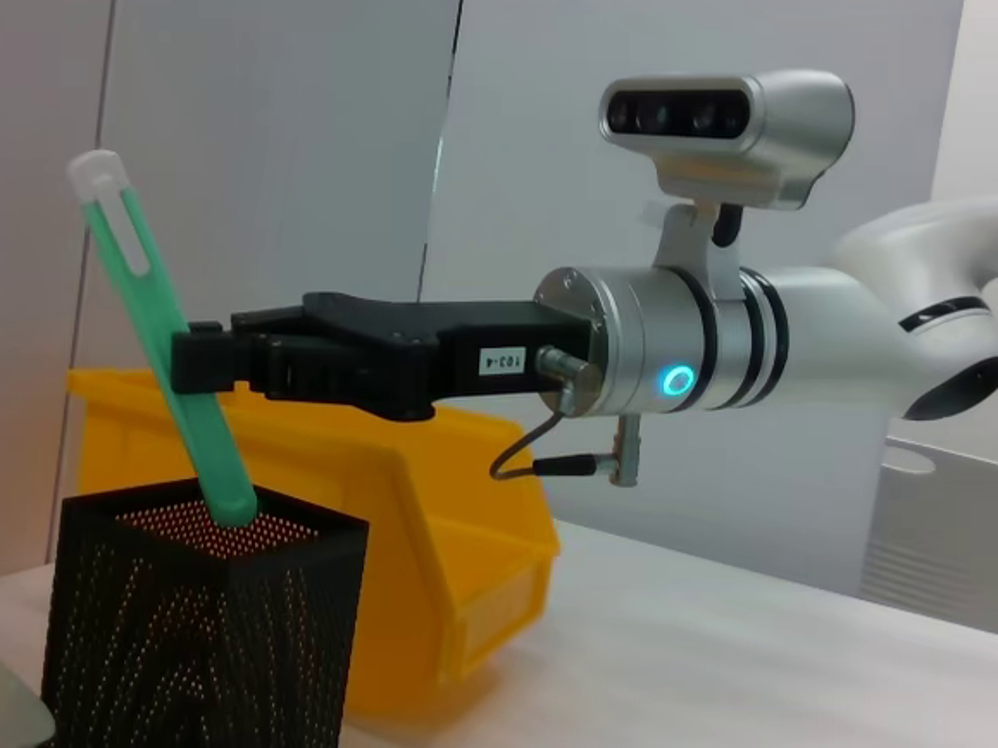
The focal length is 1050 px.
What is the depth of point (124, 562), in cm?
32.0
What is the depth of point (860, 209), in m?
0.839
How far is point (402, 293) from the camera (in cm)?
91.9
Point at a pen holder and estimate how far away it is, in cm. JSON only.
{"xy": [199, 635], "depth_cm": 30.6}
